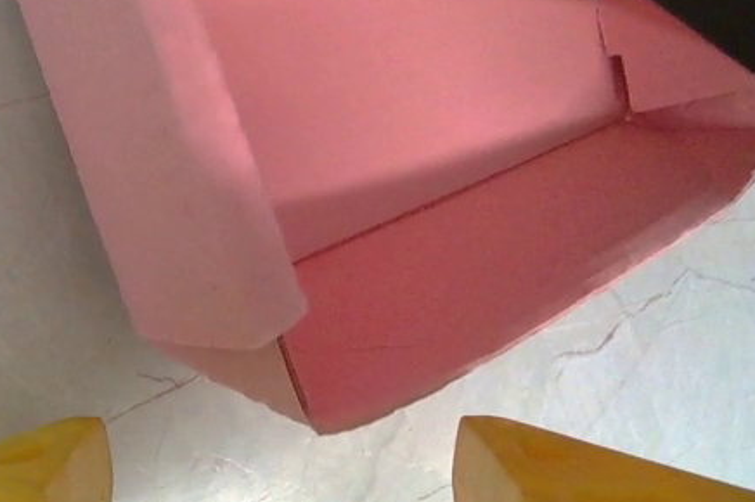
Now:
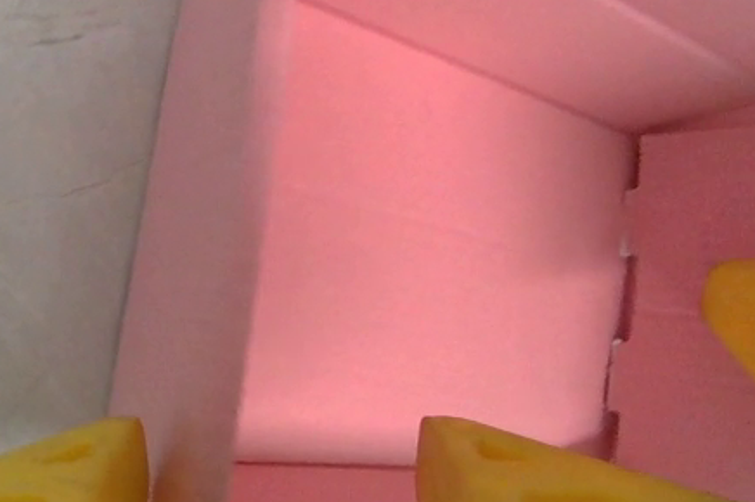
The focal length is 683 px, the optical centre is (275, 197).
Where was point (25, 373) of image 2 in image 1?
out of view
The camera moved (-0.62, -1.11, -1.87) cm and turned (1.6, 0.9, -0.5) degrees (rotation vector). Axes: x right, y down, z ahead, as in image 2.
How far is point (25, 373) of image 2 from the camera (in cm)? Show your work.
In image 1: out of view, so can't triangulate
Estimated depth ≈ 11.6 cm
